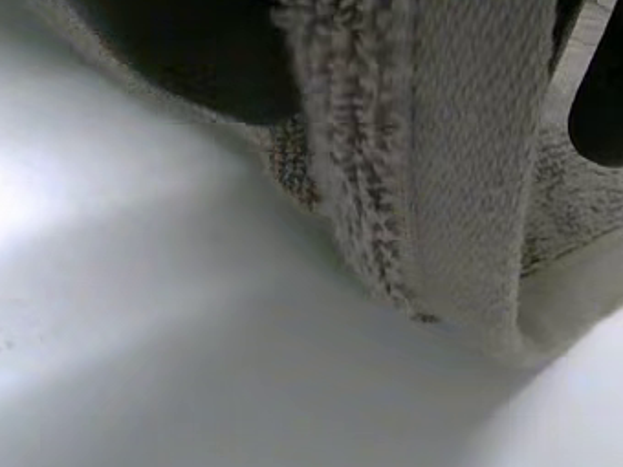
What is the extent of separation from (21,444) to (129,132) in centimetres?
7.2

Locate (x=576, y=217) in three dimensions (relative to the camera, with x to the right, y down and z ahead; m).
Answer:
(0.081, -0.005, 0.215)

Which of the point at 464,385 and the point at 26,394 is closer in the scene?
the point at 26,394

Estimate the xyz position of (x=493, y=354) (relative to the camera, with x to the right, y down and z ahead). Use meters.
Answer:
(0.040, 0.027, 0.161)

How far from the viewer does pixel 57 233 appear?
5.53 inches

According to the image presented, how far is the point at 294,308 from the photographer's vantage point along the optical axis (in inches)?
5.93

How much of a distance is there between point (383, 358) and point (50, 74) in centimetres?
9.7

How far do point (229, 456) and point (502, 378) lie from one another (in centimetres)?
6.5

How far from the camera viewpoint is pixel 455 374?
0.510ft

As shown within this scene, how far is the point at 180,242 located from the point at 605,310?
0.113 meters

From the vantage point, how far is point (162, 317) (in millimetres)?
138

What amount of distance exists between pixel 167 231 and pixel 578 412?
0.097m

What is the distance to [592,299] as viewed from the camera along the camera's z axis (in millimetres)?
191

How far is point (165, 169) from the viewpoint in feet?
0.530

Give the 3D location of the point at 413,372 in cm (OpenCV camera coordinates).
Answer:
(2.1, 2.8, 15.1)

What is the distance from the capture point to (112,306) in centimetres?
13.5

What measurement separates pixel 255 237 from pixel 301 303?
18 millimetres

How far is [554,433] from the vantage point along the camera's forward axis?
0.155m

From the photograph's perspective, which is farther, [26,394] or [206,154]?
[206,154]

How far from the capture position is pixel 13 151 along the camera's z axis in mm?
149
